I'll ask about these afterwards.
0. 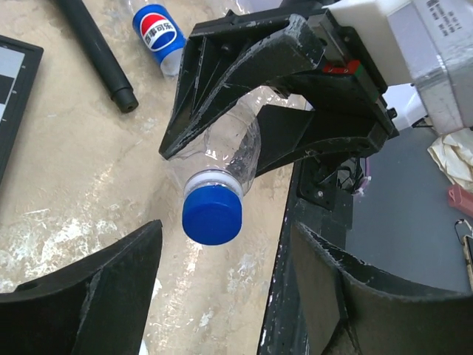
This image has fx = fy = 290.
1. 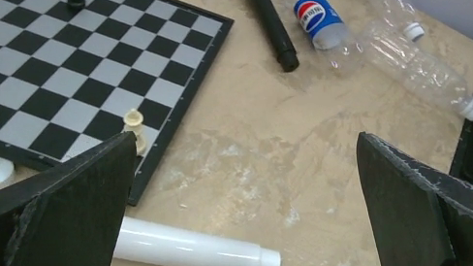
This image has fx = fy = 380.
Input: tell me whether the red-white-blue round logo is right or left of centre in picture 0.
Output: left
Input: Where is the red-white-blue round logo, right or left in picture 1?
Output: right
